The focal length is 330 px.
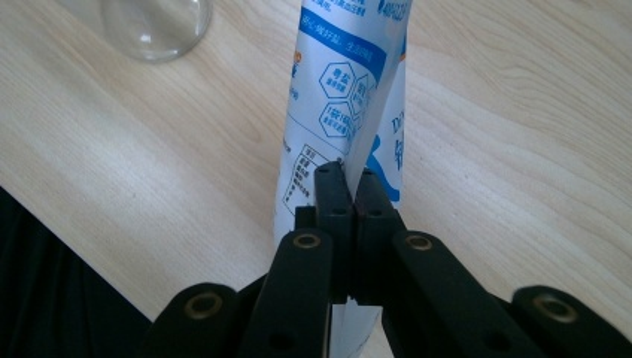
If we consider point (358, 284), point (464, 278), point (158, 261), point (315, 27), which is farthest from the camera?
point (158, 261)

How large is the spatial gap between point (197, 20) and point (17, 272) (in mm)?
244

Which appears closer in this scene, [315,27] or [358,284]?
[358,284]

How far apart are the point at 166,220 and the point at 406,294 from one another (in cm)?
19.0

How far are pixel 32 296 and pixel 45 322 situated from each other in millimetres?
24

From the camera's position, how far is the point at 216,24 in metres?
0.23

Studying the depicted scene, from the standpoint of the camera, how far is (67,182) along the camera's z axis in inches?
8.49

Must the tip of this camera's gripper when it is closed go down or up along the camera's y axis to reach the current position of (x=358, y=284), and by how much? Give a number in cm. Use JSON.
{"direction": "down", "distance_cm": 2.1}

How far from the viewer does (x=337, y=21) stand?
0.352 feet

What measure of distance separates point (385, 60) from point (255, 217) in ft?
0.47

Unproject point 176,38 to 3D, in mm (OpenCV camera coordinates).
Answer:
(-96, -98, 224)

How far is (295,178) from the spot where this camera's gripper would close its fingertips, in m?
0.05

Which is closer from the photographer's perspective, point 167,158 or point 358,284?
point 358,284

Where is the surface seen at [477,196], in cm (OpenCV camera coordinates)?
(11.1, 1.2, 22.1)

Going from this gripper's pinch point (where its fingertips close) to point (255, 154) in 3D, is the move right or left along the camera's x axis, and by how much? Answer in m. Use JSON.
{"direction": "left", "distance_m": 0.049}

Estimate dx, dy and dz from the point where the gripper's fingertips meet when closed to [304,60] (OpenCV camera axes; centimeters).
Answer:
(-1.3, -5.2, 1.3)

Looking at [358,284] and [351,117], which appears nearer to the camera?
[358,284]

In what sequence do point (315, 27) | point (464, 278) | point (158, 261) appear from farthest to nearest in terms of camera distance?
1. point (158, 261)
2. point (315, 27)
3. point (464, 278)

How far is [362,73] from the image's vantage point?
111 millimetres

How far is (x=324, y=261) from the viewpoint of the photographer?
66 mm

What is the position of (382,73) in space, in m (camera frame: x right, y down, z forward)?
(0.021, -0.034, 0.103)

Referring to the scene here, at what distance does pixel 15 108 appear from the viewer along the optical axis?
0.22 meters

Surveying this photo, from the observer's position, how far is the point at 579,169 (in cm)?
22.4

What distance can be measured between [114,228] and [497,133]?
0.27 m

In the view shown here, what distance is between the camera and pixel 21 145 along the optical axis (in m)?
0.22

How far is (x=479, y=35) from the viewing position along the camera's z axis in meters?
0.23

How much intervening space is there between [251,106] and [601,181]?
0.25 metres
